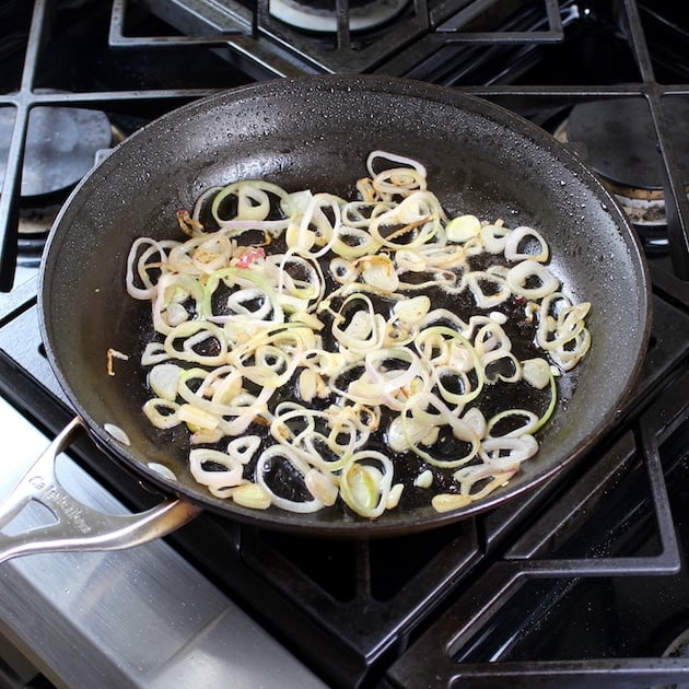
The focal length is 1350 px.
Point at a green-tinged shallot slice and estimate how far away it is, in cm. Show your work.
Location: (366, 482)
Edges: (363, 516), (369, 450)
Apparent span = √((369 − 363)² + (516 − 450)²) = 66 px
True span ≈ 3.1 cm
Depth = focal length × true span ÷ apparent span = 1350 × 3.1 ÷ 66 = 63.4 cm
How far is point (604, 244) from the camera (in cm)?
69.4
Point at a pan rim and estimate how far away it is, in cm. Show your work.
Location: (388, 88)
Edges: (43, 319), (642, 258)
Apparent span = √((642 − 43)² + (319 − 258)²) = 602 px
True span ≈ 31.1 cm
Depth = focal length × true span ÷ apparent span = 1350 × 31.1 ÷ 602 = 69.7 cm
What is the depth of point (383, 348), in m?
0.69
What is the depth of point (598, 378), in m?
0.66
